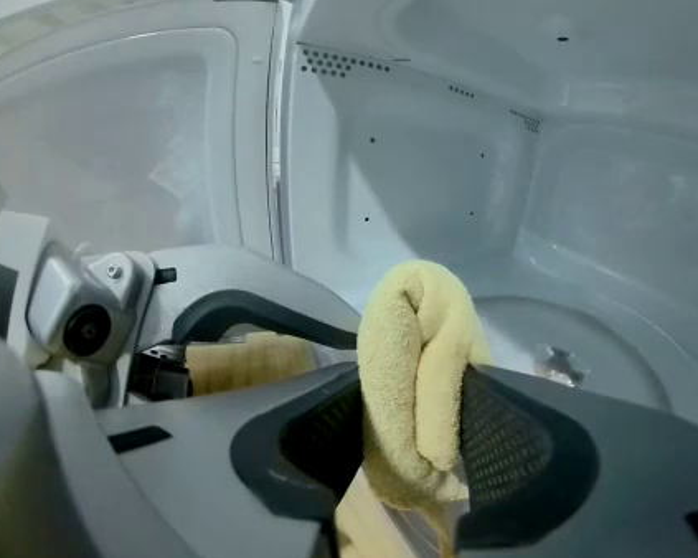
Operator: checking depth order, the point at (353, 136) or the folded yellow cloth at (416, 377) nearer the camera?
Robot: The closer one is the folded yellow cloth at (416, 377).
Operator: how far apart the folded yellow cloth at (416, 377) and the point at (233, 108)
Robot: The distance is about 17.0 centimetres.
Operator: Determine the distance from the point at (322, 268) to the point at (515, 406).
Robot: Approximately 15.8 centimetres.
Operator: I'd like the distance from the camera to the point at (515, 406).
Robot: It's 5.9 centimetres away.
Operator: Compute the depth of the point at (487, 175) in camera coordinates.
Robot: Approximately 22.3 centimetres.
